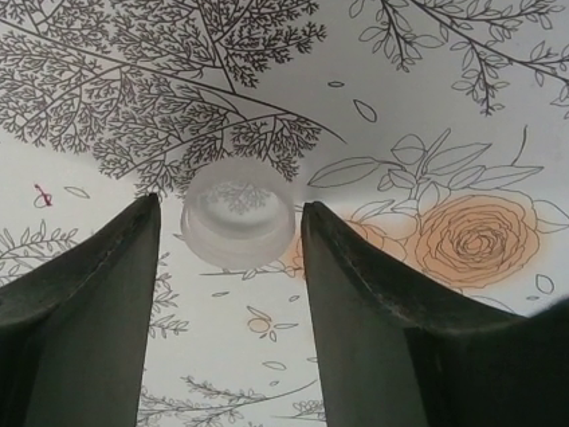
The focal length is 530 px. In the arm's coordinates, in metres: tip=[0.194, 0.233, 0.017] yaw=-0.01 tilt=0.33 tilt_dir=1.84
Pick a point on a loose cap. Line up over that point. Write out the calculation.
Loose cap: pixel (234, 214)
Spot straight below the gripper: (231, 201)
Gap right in the image ≈ 0.001 m
Gap up in the image ≈ -0.004 m
Image right, in the arm's axes = (cos(yaw), sin(yaw)) = (cos(-0.01), sin(-0.01)) = (1.000, -0.010)
Image up, in the arm's axes = (-sin(yaw), cos(yaw)) = (0.010, 1.000)
Move = gap right * image right + gap up * image up = 0.001 * (1.000, -0.010) + (-0.004) * (0.010, 1.000) = (0.001, -0.004) m
Target = tip + move = (0.194, 0.233) + (0.001, -0.004) = (0.195, 0.229) m
Distance to move = sqrt(0.001^2 + (-0.004)^2) = 0.004 m
Lined up to begin with (within 0.02 m)? 0.004 < 0.02, so yes
